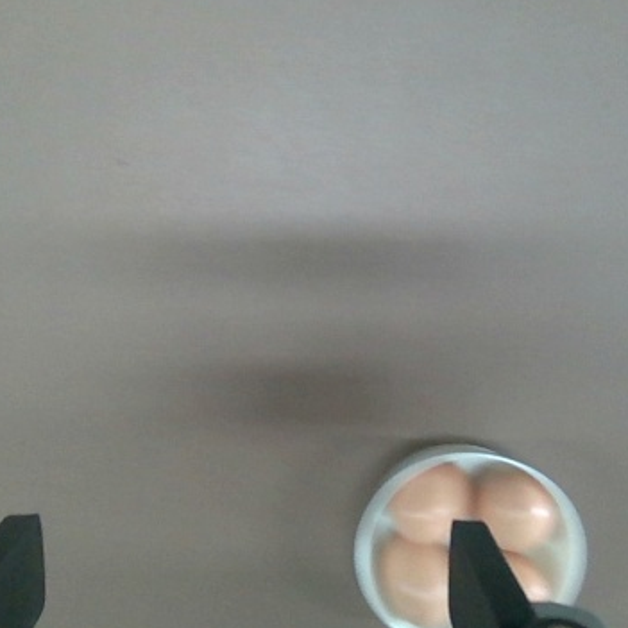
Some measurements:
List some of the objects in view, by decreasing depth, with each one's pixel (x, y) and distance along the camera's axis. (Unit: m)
1. brown egg: [414, 577], 0.378 m
2. brown egg: [519, 512], 0.367 m
3. brown egg: [424, 509], 0.366 m

